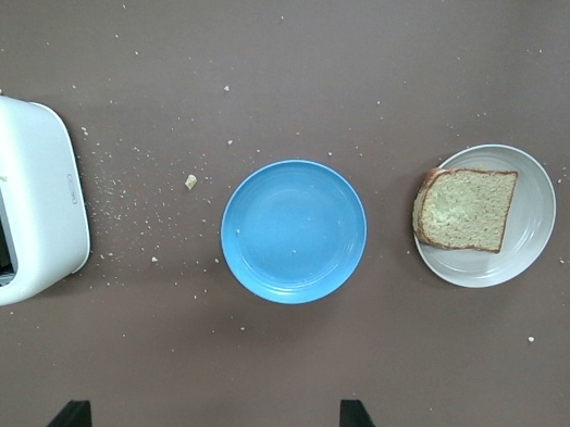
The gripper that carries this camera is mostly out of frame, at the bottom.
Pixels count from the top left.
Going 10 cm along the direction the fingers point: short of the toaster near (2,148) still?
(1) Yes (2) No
1

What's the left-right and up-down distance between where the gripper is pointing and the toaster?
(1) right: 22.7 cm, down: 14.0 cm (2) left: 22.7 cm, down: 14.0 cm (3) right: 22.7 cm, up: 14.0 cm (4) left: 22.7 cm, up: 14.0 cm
4

